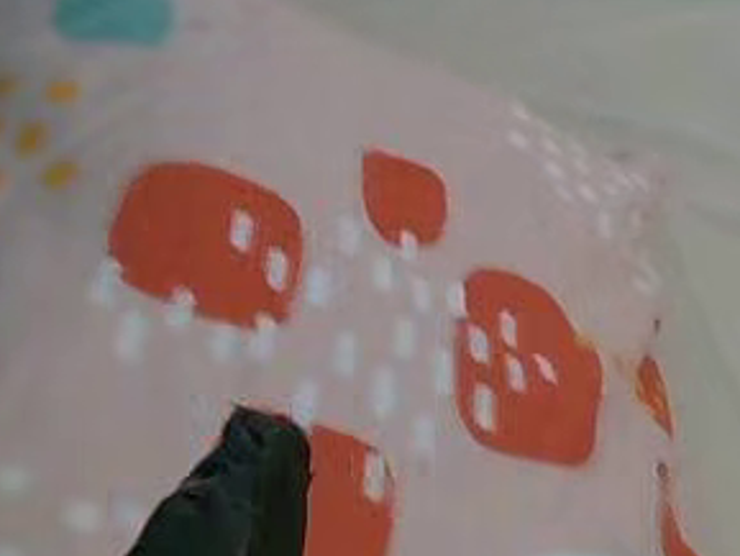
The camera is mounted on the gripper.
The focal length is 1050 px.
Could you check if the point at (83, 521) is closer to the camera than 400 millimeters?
Yes.
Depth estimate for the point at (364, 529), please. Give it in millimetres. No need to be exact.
Around 290 millimeters.
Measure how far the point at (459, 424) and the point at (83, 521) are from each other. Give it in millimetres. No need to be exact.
Around 119 millimeters.
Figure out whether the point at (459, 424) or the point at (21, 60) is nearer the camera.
The point at (459, 424).
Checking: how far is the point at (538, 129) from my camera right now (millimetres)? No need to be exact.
Around 505 millimeters.
